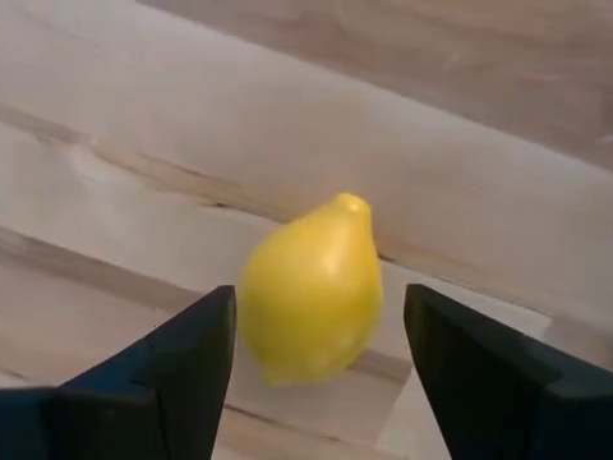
Is the yellow lemon at column 309, row 307 more distant from the camera than 2 in? (yes/no)

yes

Range to the surface at column 169, row 295? Use a full sentence.

The distance from the camera to the surface at column 169, row 295 is 6.2 in.

Pick the farther one: the surface at column 22, row 440 or the surface at column 8, row 106. Use a full sentence.

Out of the surface at column 22, row 440 and the surface at column 8, row 106, the one further from the camera is the surface at column 8, row 106.

